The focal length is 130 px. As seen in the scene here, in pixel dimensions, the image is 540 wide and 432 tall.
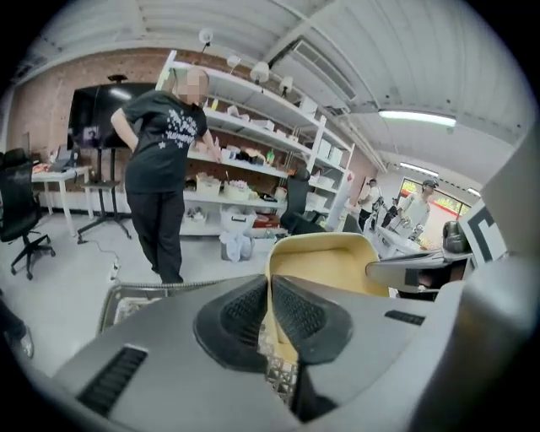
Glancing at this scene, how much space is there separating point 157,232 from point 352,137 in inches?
159.21

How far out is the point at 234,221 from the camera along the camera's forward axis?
1377 mm

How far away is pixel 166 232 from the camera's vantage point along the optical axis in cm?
67.0

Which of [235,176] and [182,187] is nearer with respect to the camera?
[182,187]

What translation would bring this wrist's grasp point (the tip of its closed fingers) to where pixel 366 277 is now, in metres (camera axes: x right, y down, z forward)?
(0.131, 0.035, 0.031)

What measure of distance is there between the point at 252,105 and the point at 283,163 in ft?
3.518

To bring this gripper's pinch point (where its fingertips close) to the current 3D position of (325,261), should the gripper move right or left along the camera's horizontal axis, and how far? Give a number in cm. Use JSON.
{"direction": "right", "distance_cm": 6.4}

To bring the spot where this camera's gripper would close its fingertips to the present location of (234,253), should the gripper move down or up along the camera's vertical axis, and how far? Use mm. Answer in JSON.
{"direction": "down", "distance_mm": 357}

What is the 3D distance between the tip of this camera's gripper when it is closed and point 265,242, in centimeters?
151.6

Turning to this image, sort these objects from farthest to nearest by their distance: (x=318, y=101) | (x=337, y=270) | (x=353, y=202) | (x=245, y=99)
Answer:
(x=353, y=202) > (x=318, y=101) > (x=245, y=99) > (x=337, y=270)

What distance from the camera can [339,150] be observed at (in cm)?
192.1

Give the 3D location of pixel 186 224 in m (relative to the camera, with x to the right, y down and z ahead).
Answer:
(-0.942, 0.115, 1.324)

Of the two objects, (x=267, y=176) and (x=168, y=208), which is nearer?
(x=168, y=208)

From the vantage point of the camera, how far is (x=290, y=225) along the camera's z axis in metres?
1.481

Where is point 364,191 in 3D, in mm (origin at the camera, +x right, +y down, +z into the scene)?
(3510, -830, 3888)

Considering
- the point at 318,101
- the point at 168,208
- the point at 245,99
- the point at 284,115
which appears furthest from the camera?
the point at 318,101

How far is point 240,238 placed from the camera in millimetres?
1424

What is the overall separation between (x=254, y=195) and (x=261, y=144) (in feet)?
2.967

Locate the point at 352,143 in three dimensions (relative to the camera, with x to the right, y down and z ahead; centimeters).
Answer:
(233.5, -196.3, 285.1)

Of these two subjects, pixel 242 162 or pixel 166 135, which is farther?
pixel 242 162

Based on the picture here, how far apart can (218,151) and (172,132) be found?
636 mm

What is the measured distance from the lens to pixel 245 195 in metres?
1.423

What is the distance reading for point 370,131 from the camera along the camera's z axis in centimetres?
238.9

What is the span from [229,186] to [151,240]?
918 millimetres

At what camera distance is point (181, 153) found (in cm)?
62.3

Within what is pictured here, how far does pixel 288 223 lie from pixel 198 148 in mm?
1301

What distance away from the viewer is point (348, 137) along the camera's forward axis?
2718 mm
